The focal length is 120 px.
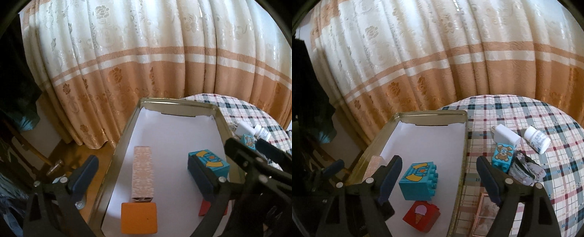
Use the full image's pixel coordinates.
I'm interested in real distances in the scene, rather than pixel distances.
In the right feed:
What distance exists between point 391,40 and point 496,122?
0.57 meters

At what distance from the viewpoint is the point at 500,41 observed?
27.2cm

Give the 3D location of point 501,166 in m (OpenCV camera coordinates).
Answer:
(0.097, 0.073, 0.147)

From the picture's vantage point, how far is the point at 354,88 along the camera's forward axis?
2.089 ft

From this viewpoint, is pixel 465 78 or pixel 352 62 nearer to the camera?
pixel 465 78

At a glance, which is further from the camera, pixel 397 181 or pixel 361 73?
pixel 361 73

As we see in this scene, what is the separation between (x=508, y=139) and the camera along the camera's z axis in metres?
0.17

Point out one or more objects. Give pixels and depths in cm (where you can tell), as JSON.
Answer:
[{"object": "red ice-cream brick", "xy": [421, 218], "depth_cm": 9.9}, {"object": "plaid tablecloth", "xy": [550, 116]}, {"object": "light-blue bear brick", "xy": [503, 155], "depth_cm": 15.4}, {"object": "white pill bottle", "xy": [537, 140], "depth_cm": 14.9}, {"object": "white charger", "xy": [506, 135], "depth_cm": 17.5}, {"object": "pink-framed box", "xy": [484, 218], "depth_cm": 9.7}]

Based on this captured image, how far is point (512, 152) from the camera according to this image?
0.494 ft

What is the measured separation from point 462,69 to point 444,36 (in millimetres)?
142

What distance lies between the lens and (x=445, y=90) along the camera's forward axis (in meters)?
0.46

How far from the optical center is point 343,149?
0.92 m

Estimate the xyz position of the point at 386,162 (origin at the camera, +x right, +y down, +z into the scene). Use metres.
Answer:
(-0.113, 0.095, 0.223)

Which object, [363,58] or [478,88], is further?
[363,58]

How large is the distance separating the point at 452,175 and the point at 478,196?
0.06 m

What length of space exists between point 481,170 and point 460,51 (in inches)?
15.11

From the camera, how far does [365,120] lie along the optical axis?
768mm

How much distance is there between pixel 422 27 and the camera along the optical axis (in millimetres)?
375
